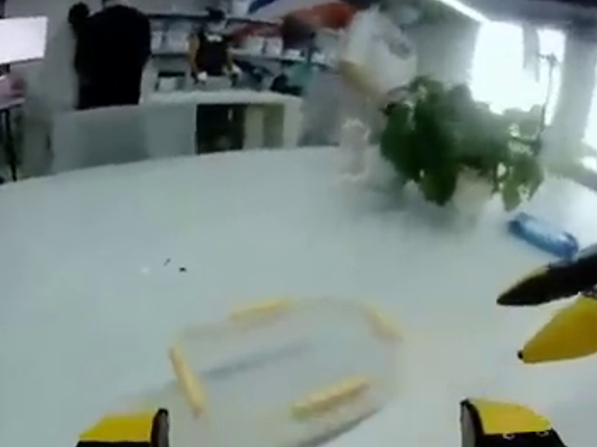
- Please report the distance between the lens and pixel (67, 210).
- ~623 mm
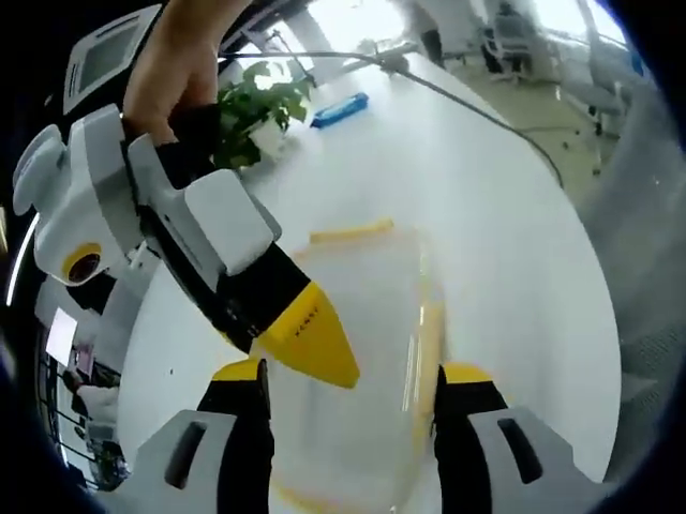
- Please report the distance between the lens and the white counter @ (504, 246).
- ~167 mm
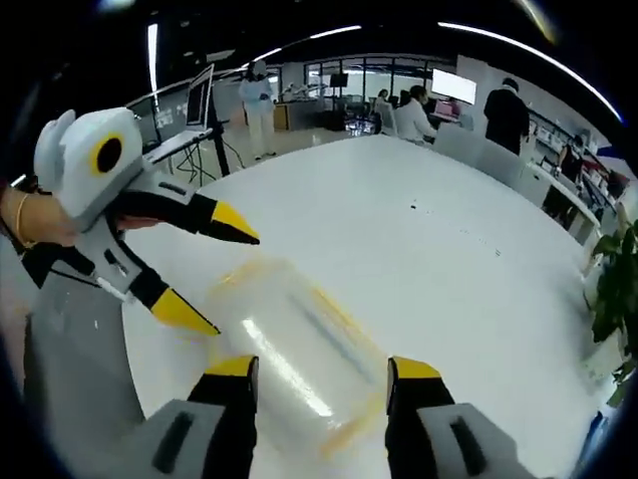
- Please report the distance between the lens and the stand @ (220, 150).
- ~775 mm
